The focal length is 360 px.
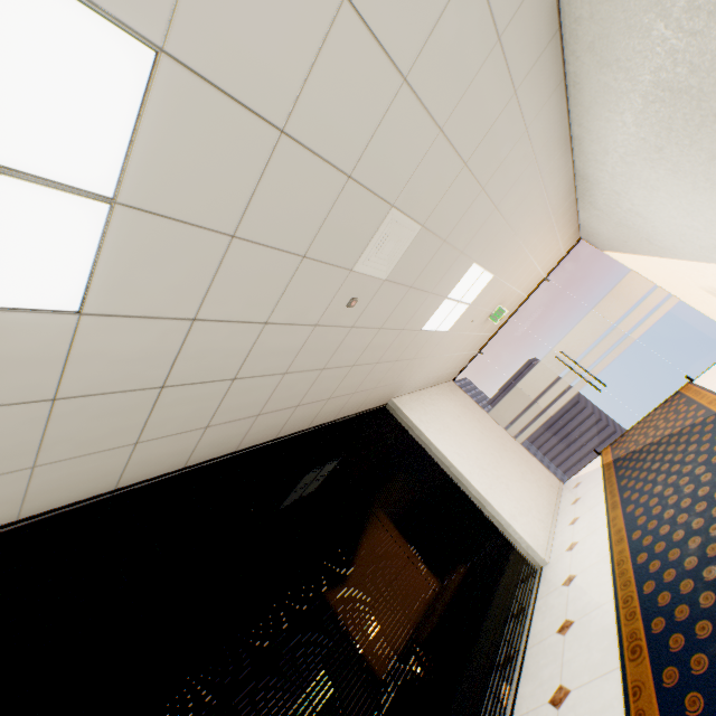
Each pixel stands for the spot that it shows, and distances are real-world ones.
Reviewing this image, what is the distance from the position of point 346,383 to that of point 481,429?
4.12 m

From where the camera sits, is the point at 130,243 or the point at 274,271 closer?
the point at 130,243

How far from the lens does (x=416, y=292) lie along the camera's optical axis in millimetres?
3549

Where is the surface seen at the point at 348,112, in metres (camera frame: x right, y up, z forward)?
(-0.04, 1.13, 1.64)

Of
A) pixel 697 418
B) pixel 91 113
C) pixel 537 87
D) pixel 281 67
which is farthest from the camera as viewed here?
pixel 697 418

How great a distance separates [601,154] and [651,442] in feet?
13.6

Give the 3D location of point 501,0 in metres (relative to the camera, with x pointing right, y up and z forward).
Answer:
(0.72, 1.78, 1.78)

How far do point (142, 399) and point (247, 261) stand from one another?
1010mm

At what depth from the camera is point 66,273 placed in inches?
52.2

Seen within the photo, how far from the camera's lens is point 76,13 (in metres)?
0.92

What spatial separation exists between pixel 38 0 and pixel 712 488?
16.4ft

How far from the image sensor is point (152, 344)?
1.82 m

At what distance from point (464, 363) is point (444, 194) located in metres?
5.66

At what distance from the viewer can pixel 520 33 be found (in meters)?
2.03

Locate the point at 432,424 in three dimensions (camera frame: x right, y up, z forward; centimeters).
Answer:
(123, -110, 591)

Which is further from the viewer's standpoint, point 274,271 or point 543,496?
point 543,496

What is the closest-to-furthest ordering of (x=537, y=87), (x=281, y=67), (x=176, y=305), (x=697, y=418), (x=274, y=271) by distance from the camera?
(x=281, y=67), (x=176, y=305), (x=274, y=271), (x=537, y=87), (x=697, y=418)

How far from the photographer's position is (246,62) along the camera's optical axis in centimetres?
124

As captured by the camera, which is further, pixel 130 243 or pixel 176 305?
pixel 176 305

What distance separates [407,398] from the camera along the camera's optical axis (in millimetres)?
6148

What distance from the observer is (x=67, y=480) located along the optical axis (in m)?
2.09

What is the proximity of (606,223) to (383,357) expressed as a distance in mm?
3820

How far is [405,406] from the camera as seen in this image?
5.86 m
